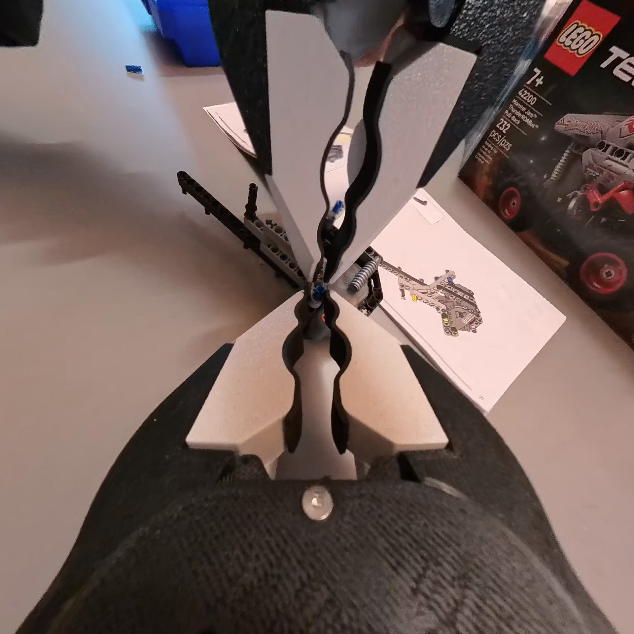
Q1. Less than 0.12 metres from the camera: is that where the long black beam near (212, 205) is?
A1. no

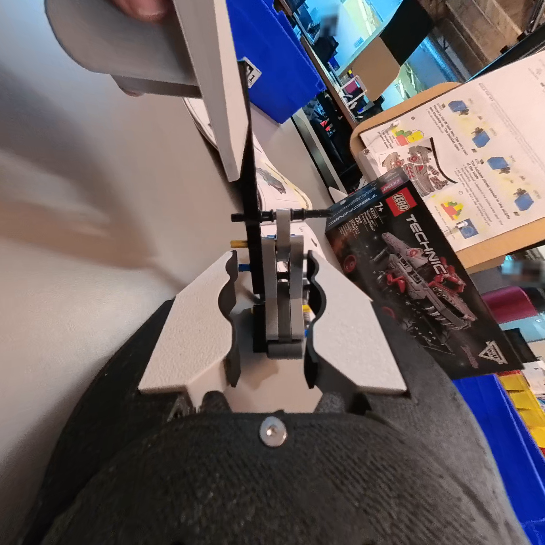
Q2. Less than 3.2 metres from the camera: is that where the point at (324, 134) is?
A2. yes

